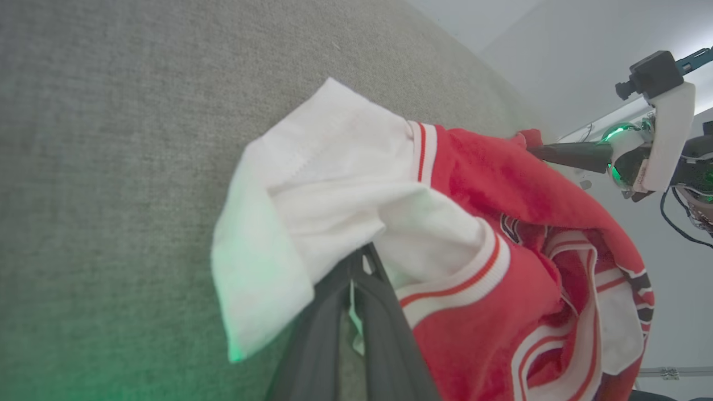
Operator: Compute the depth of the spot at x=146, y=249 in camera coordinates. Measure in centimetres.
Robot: 7.5
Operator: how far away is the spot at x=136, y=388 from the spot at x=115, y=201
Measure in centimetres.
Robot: 4.8
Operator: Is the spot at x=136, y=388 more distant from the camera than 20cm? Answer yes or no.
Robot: No.
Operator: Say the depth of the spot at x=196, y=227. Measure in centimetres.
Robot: 8.4
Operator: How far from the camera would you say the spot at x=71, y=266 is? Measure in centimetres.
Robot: 6.5
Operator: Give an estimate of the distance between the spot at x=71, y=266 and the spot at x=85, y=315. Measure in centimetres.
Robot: 1.2
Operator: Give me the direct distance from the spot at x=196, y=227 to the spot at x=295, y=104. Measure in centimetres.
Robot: 6.9
